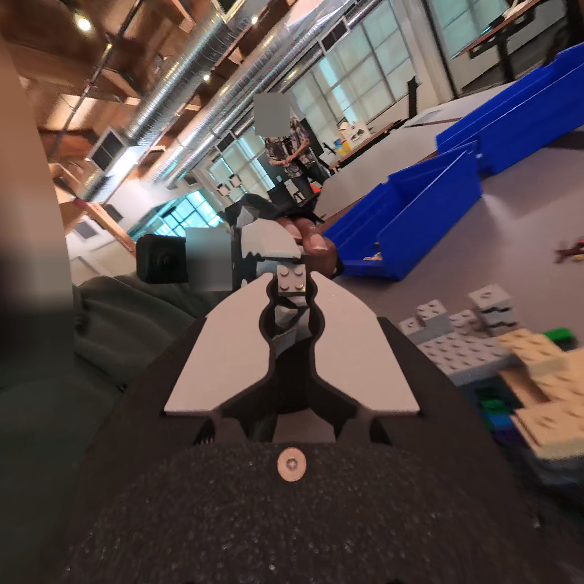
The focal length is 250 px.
<question>What's the depth of the spot at (148, 442) in this frame? Reply in plain English.</question>
<answer>The camera is 5.6 cm from the spot at (148, 442).</answer>
<question>how far away is the brick model at (467, 350) from the camera in this shot
Reply in plain English.</question>
<answer>The brick model at (467, 350) sits about 16.0 cm away.</answer>
<question>Checking: how far is the brick model at (467, 350) from the spot at (126, 402)? Reply in plain English.</question>
<answer>About 18.5 cm.</answer>
<question>Measure the spot at (148, 442) to the small grey two-by-two brick at (291, 281), straight line. Reply in plain English.</question>
<answer>roughly 9.3 cm</answer>
<question>How far into the scene is the small grey two-by-two brick at (291, 281), counting from the camera? Reply in plain English.</question>
<answer>13.3 cm, roughly.</answer>
